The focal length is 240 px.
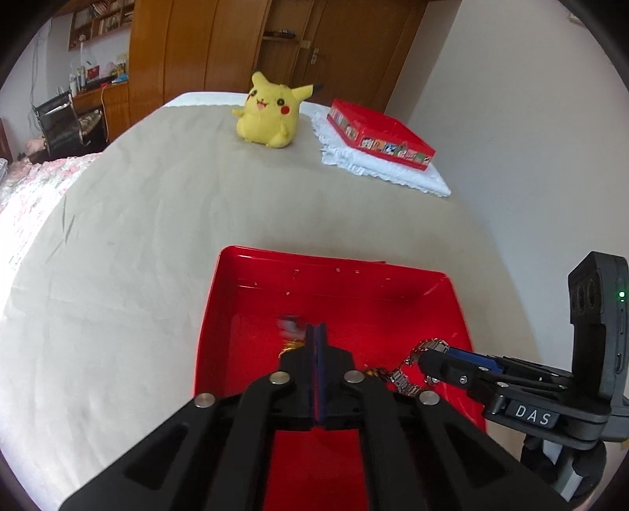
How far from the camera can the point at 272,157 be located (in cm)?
43.8

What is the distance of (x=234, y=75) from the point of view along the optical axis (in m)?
1.299

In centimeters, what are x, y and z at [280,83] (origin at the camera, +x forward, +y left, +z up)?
(162.4, 29.9, 159.4)

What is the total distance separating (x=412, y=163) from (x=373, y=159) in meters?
0.157

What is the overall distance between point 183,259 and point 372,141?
45.9 cm

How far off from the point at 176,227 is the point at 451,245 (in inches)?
18.66

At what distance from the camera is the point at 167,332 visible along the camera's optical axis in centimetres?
20.2

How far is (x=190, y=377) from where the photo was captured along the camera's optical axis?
18.4cm

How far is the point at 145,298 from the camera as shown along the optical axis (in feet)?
0.700

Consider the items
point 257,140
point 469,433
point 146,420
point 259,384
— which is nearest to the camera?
point 469,433

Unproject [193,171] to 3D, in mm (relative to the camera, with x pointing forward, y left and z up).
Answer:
(357, 212, 166)

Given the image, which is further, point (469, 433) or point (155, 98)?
point (155, 98)

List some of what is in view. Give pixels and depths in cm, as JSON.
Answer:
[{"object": "yellow Pikachu plush", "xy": [271, 112], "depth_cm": 38.1}, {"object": "folded white towel", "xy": [393, 173], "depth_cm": 49.5}, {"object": "red tray", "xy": [393, 291], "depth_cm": 27.7}]

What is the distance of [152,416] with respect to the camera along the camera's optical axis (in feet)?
0.490

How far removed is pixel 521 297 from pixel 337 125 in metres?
1.016

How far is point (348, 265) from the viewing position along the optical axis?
0.237 metres

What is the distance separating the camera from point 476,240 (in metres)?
0.471

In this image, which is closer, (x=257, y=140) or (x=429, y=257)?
(x=429, y=257)
